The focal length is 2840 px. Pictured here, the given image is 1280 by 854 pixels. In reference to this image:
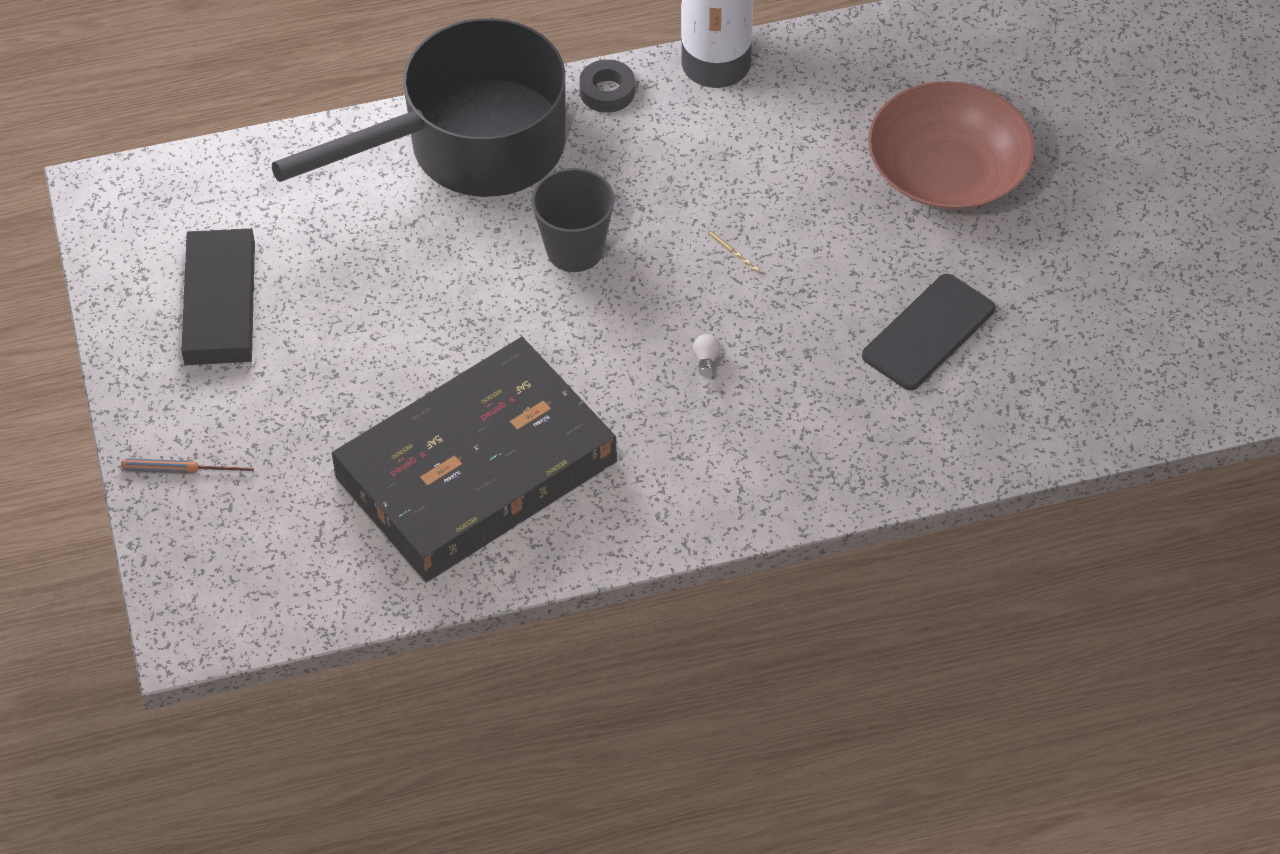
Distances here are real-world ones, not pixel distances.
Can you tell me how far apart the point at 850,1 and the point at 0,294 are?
48.97 inches

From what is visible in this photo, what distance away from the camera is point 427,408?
2785mm

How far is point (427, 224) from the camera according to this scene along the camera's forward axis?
117.26 inches

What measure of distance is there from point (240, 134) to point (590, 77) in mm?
381

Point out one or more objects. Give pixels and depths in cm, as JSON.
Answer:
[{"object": "cup", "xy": [573, 217], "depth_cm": 295.9}]

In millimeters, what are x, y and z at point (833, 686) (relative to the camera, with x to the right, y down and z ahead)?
(229, 307, 3363)

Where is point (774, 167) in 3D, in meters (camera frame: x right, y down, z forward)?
(0.143, -0.276, 3.020)

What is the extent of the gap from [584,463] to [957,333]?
0.415m

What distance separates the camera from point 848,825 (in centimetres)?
325.7

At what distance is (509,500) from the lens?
2.722m

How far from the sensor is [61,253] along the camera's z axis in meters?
2.959

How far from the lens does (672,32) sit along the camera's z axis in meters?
3.971

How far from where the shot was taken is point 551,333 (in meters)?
2.895

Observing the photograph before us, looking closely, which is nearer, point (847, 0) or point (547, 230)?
point (547, 230)

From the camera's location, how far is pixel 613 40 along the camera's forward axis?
396.3 centimetres

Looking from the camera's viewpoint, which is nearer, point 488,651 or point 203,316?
point 203,316

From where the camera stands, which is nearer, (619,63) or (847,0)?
(619,63)

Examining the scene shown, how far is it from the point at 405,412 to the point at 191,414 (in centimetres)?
22.6
